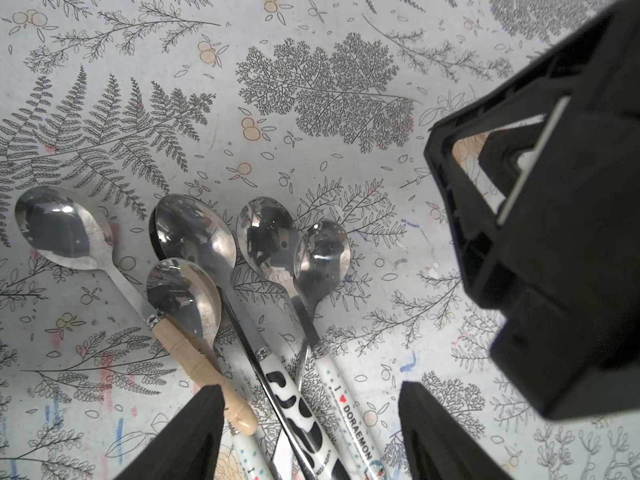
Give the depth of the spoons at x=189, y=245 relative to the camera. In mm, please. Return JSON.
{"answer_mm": 148}
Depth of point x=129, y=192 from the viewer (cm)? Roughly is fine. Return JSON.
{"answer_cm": 16}
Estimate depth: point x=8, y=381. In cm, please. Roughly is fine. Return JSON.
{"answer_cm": 13}
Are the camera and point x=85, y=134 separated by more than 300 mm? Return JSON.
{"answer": false}
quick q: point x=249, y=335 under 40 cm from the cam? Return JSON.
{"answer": true}
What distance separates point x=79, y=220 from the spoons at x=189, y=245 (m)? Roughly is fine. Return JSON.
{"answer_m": 0.06}
